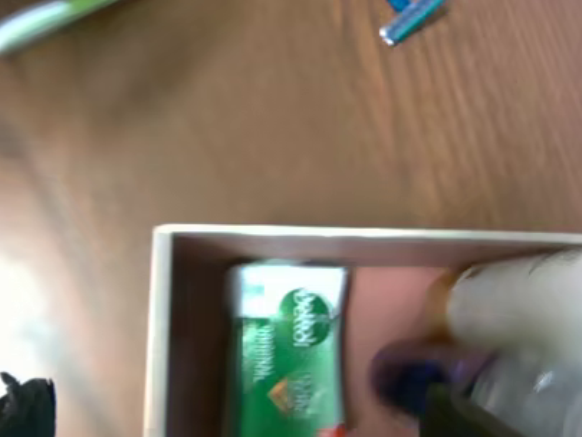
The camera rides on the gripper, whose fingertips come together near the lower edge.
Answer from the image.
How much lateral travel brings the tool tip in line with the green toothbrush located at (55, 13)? 9.9 cm to the left
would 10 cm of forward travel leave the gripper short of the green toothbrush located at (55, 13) yep
